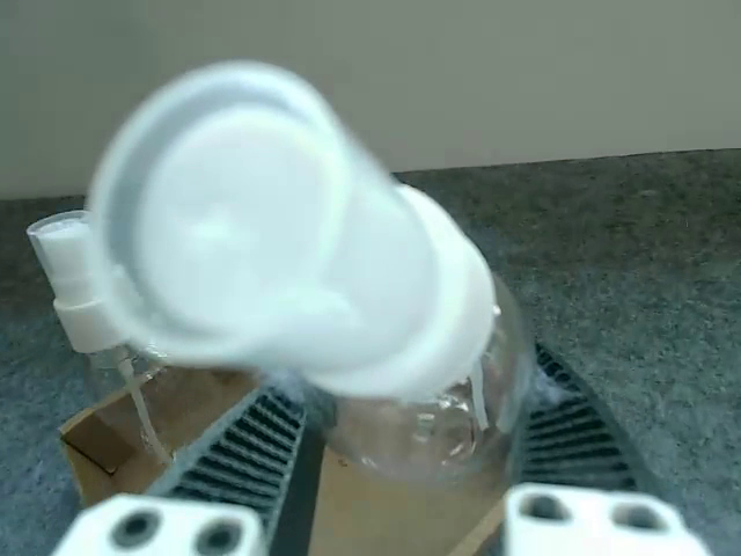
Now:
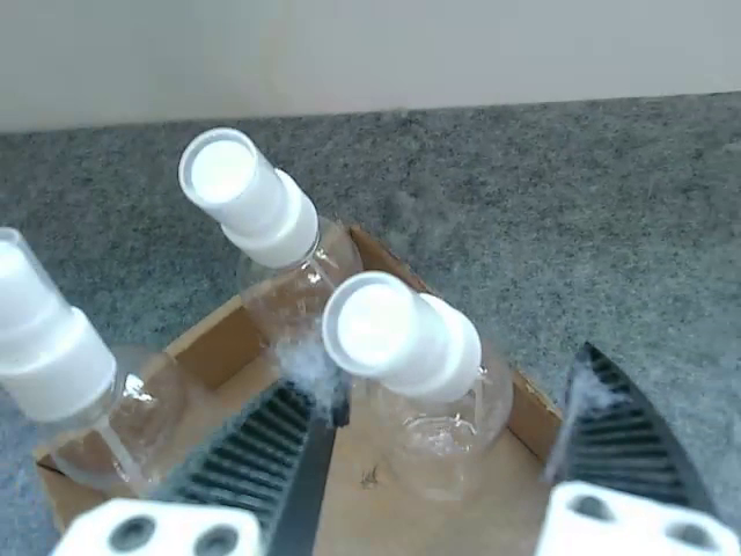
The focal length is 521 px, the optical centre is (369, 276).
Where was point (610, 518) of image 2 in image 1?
on the gripper
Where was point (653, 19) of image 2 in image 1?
[570, 98]
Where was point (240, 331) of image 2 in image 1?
hidden
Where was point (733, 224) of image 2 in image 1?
[648, 252]
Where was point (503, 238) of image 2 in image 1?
hidden
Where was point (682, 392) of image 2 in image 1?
[611, 382]
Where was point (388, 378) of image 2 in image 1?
moved
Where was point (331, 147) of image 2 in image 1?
hidden
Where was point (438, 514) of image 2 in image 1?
[407, 489]
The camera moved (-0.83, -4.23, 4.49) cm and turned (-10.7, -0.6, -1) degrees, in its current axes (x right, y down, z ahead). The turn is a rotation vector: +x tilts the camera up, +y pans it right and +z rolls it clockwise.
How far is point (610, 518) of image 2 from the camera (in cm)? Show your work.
Match in image 1: it moves with the camera, so can't triangulate
Estimated depth ≈ 7.3 cm
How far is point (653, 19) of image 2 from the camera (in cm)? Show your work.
Match in image 1: (570, 98)
Lens distortion: small
With the camera's turn undone = (570, 98) rotated by (10.7, 0.6, 1) degrees = (598, -17)
Parallax in x = 598 - 653 = -55 px
Pixels from centre = 598 - 369 = 229 px
Depth = (focal length × move right - pixels from centre × move ahead) / parallax = (521 × (-0.83) - 229 × 4.49) / (-55) = (-432.43 - 1028.21) / (-55) = -1460.64 / (-55) = 26.6 cm
